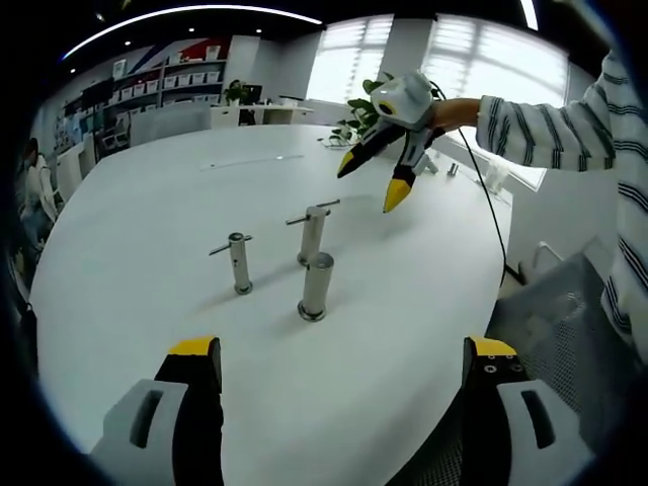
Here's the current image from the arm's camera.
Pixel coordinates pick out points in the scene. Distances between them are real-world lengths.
- If I drew a straight line from the point at (298, 66) to the point at (266, 95), how long would it be?
- 45.2 in
- What's the distance from my viewpoint to the point at (298, 66)?
- 126.0 in
- If I'm looking through this camera, how far away is the point at (297, 400)?
- 5.0 in
- Is the point at (485, 117) nearer to the camera than the point at (266, 95), or the other way round?
- the point at (485, 117)
